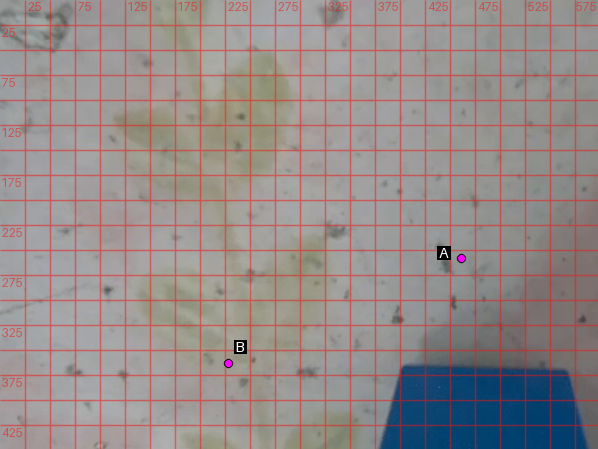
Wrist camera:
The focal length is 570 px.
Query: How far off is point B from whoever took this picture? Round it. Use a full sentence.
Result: The distance between the lens and point B is 5 inches.
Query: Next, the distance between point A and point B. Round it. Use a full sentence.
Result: From point A to point B it is 2 inches.
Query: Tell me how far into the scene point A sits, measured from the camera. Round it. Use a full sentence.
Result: The depth of point A is 4 inches.
